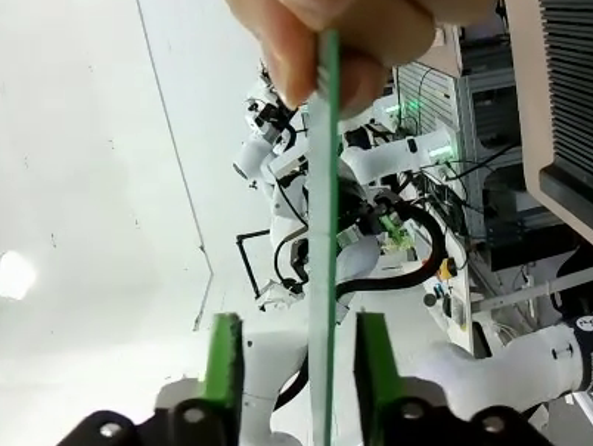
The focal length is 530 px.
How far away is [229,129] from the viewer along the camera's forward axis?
506.5 centimetres

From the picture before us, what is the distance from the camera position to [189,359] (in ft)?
14.378

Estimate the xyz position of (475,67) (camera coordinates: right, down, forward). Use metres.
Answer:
(0.587, -0.499, 1.616)

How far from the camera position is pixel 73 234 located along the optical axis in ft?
17.269

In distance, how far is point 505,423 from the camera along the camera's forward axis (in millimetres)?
102

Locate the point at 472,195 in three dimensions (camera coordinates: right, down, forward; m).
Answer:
(0.606, -0.089, 1.763)

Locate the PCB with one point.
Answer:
(325,272)

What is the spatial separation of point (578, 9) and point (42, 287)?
5.918 m

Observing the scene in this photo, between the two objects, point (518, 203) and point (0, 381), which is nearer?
point (518, 203)

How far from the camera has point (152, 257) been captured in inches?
216.47

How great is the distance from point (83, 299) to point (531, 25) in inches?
223.98

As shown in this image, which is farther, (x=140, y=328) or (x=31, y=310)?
(x=31, y=310)

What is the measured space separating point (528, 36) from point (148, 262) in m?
5.251

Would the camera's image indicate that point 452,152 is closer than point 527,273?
Yes

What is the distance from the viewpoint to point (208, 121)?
5.018 m

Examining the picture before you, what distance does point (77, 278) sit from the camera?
5.454 m

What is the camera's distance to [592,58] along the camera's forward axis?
0.495 metres

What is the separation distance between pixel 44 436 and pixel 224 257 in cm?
266.7
